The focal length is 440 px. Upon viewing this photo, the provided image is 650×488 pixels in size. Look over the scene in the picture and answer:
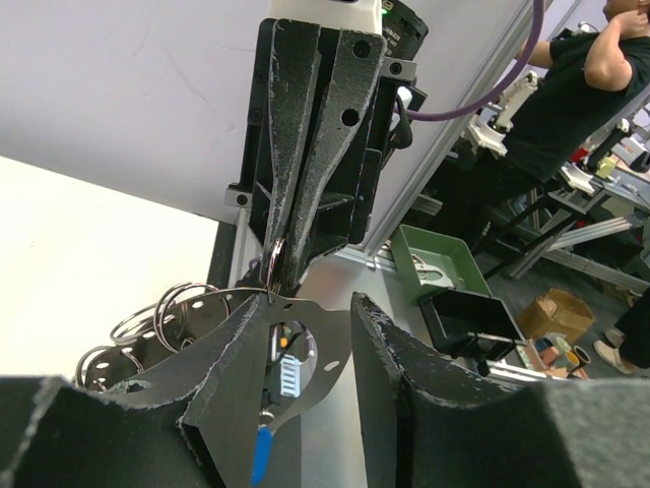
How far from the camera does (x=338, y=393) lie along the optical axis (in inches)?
26.36

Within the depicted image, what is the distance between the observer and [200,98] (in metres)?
0.738

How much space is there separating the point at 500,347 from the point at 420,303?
0.546ft

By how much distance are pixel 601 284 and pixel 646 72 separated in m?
2.303

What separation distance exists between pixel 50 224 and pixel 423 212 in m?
1.854

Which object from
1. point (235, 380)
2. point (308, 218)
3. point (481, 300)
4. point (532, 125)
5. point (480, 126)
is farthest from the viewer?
point (480, 126)

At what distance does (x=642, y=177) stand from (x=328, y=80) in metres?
3.202

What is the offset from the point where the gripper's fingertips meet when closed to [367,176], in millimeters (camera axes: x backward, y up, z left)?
(-73, 54, -26)

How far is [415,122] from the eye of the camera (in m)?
0.779

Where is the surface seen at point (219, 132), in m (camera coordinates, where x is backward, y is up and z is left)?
(-0.778, 0.197, 0.187)

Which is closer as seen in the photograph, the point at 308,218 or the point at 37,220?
the point at 308,218

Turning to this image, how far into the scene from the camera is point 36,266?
605mm

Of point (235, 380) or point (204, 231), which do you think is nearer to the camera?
point (235, 380)

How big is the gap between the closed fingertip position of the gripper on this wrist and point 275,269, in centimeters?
2.3

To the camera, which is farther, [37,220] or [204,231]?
[204,231]

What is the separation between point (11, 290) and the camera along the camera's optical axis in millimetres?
565

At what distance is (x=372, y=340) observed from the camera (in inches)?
3.99

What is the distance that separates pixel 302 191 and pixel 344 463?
525 millimetres

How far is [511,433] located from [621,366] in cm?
328.0

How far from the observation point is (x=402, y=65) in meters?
0.215

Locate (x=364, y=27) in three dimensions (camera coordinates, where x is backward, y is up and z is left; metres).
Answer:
(-0.198, 0.097, -0.017)

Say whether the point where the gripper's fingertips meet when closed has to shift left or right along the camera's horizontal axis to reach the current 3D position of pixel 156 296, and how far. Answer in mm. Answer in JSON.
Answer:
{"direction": "left", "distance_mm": 249}

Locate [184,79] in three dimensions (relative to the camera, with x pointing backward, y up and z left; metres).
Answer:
(-0.717, 0.268, 0.231)

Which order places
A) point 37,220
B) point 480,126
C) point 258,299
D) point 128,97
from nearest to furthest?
point 258,299
point 37,220
point 128,97
point 480,126

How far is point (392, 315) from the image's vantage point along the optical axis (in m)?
0.849

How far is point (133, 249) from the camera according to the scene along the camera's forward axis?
0.703m

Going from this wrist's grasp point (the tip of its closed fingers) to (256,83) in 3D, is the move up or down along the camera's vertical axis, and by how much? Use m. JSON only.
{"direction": "up", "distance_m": 0.098}
